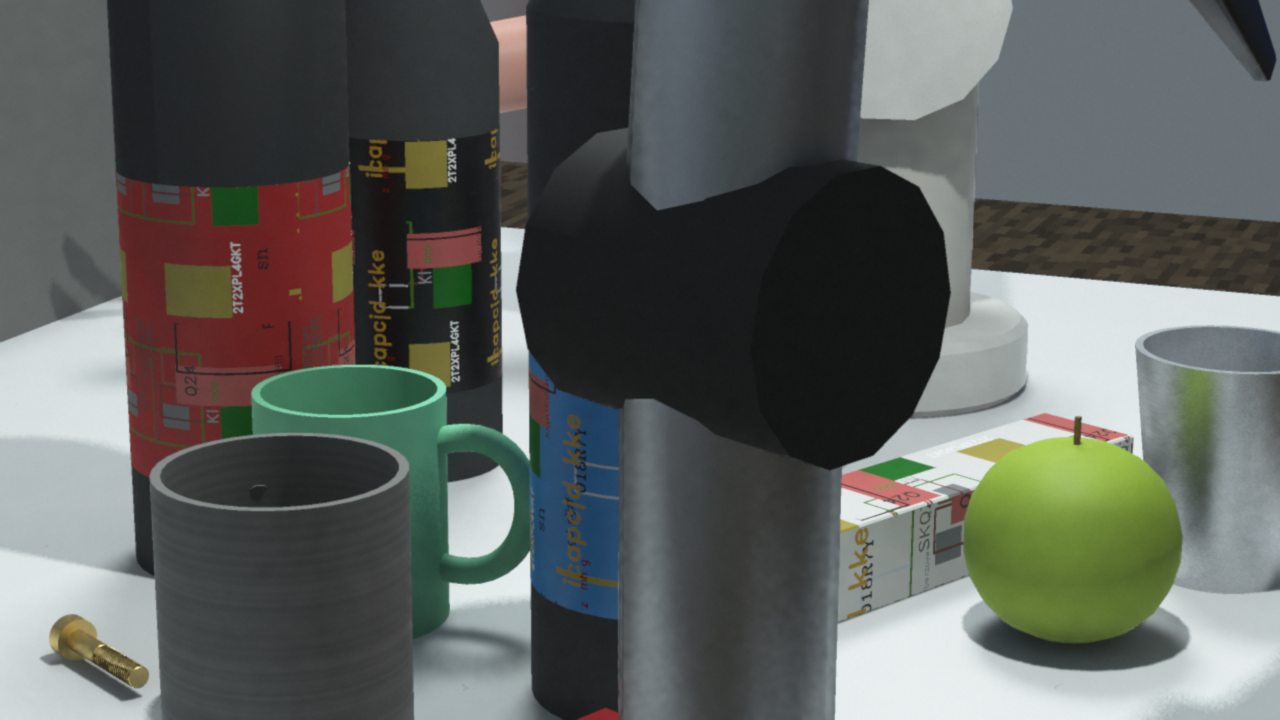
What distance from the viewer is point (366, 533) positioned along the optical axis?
2.315 ft

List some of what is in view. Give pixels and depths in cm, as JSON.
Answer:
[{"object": "cup", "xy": [1216, 448], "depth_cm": 89.8}]

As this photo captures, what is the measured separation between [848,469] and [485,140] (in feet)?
0.708

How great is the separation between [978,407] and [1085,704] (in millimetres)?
352

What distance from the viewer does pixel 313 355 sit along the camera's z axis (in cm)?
91.0

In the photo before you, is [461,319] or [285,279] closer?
[285,279]

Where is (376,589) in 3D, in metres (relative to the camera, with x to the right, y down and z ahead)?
(-0.078, 0.068, 0.713)

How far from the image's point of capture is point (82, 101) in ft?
4.331

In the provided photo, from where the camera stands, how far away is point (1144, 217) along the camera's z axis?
5274 mm

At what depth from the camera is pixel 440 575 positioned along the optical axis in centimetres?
87.8

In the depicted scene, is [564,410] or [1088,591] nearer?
[564,410]

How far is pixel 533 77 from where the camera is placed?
76.1 centimetres

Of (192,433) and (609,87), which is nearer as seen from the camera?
(609,87)

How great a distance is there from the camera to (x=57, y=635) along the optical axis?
0.843 meters

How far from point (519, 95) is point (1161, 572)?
493mm

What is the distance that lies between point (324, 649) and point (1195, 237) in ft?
14.962

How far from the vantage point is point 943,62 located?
1.107 metres

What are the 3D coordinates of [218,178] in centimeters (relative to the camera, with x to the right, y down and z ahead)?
(-15.3, -6.6, 87.8)
